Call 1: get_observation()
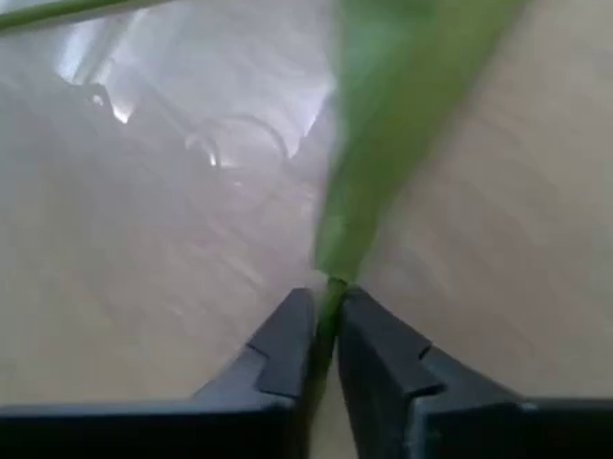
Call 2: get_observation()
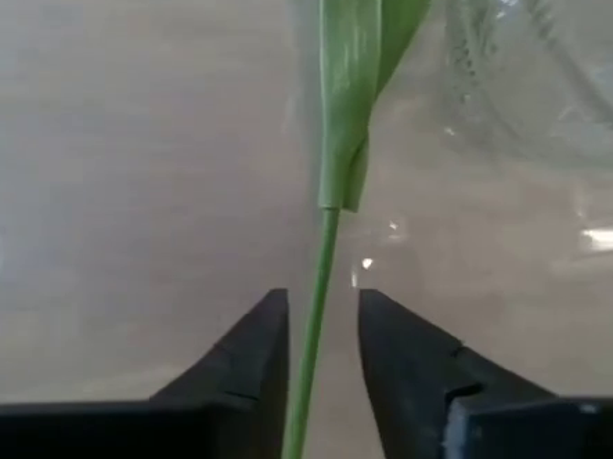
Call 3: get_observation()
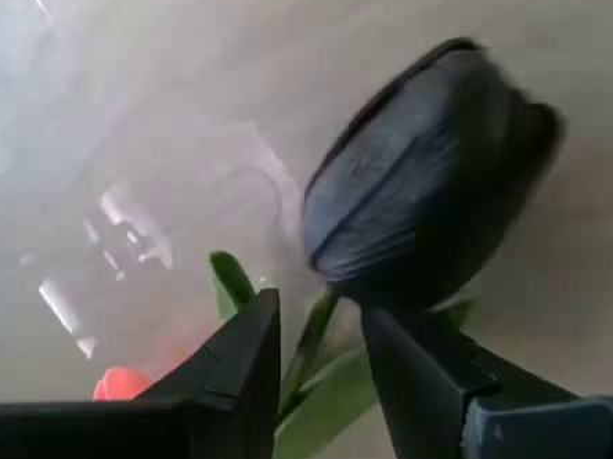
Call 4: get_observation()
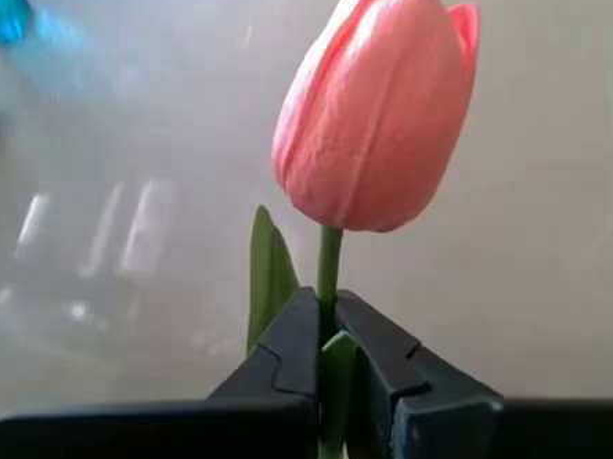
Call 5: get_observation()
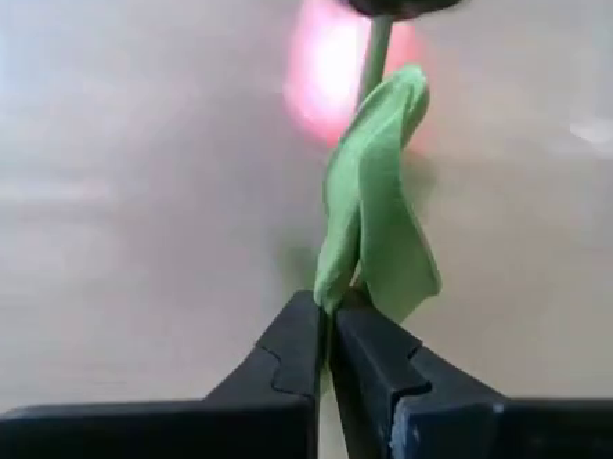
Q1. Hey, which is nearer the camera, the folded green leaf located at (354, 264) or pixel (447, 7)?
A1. I'd say the folded green leaf located at (354, 264).

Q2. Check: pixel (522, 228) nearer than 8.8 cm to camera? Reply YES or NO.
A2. NO

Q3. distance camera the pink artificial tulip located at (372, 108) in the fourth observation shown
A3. 7.8 cm from the camera.

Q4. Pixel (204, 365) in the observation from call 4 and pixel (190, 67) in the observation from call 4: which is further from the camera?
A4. Pixel (190, 67) in the observation from call 4 is further.

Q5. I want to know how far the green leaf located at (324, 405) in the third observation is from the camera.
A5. That's 11.6 cm.

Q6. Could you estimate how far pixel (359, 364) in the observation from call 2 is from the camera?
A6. Roughly 13.1 cm from the viewpoint.

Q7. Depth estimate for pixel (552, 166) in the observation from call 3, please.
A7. 8.2 cm from the camera.

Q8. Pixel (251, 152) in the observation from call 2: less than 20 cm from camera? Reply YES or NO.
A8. YES

